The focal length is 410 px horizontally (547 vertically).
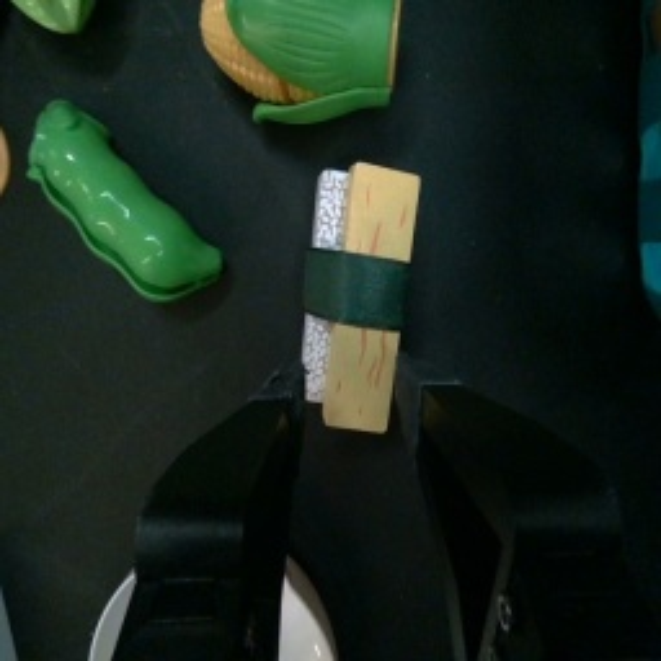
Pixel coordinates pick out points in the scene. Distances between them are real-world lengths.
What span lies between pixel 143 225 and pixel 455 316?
138 mm

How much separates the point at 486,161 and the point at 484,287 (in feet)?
0.14

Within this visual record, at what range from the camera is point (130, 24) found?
179 mm

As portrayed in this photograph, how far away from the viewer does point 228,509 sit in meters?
0.07

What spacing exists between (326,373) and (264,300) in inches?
1.83

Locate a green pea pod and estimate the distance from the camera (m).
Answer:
(114, 202), 0.161 m

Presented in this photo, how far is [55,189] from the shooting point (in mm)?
162

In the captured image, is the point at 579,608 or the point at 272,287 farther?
the point at 272,287

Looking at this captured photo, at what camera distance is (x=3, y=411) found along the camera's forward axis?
200mm

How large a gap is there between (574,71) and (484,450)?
0.16 m

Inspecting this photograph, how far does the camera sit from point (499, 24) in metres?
0.17

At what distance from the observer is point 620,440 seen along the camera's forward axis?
190mm

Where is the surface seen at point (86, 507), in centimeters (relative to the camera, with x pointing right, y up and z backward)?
(-12.5, -6.8, -20.4)

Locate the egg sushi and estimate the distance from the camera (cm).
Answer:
(360, 300), 15.5 cm

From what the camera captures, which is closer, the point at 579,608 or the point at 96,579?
the point at 579,608

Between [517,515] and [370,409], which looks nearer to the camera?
[517,515]

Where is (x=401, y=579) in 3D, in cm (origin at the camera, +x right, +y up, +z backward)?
(3.4, -9.4, -20.1)

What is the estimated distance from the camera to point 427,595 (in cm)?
20.1

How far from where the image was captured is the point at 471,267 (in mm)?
186
